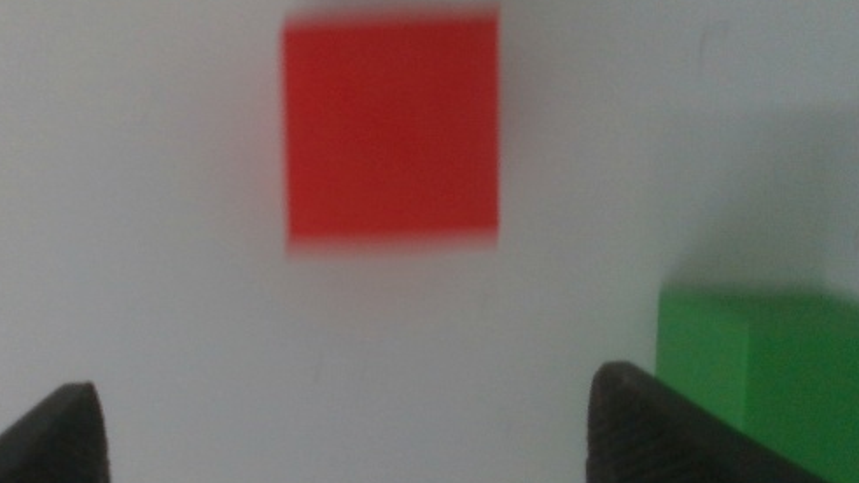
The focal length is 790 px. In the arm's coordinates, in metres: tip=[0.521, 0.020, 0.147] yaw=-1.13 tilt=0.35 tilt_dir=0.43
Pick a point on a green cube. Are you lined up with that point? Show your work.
Green cube: at (772, 356)
Spot straight below the gripper: (347, 320)
Offset right in the picture ≈ 0.100 m
Offset up in the picture ≈ -0.008 m
Picture right, in the arm's axes = (cos(yaw), sin(yaw)) = (cos(-1.13), sin(-1.13)) = (0.427, -0.904)
Picture up, in the arm's axes = (-sin(yaw), cos(yaw)) = (0.904, 0.427)
Move = offset right × picture right + offset up × picture up = 0.100 × (0.427, -0.904) + (-0.008) × (0.904, 0.427) = (0.035, -0.094) m
Target = tip + move = (0.521, 0.020) + (0.035, -0.094) = (0.556, -0.074) m
Length of the move = √(0.035² + (-0.094)²) = 0.100 m
Lined up (within 0.02 m)? 0.100 ≥ 0.02, so no
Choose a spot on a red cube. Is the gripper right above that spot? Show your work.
Red cube: at (391, 74)
Spot straight below the gripper: (347, 320)
Offset right in the picture ≈ 0.012 m
Offset up in the picture ≈ 0.062 m
Picture right, in the arm's axes = (cos(yaw), sin(yaw)) = (cos(-1.13), sin(-1.13)) = (0.427, -0.904)
Picture up, in the arm's axes = (-sin(yaw), cos(yaw)) = (0.904, 0.427)
Move = offset right × picture right + offset up × picture up = 0.012 × (0.427, -0.904) + 0.062 × (0.904, 0.427) = (0.061, 0.016) m
Target = tip + move = (0.521, 0.020) + (0.061, 0.016) = (0.582, 0.036) m
Length of the move = √(0.061² + 0.016²) = 0.063 m
Lined up (within 0.02 m)? 0.063 ≥ 0.02, so no
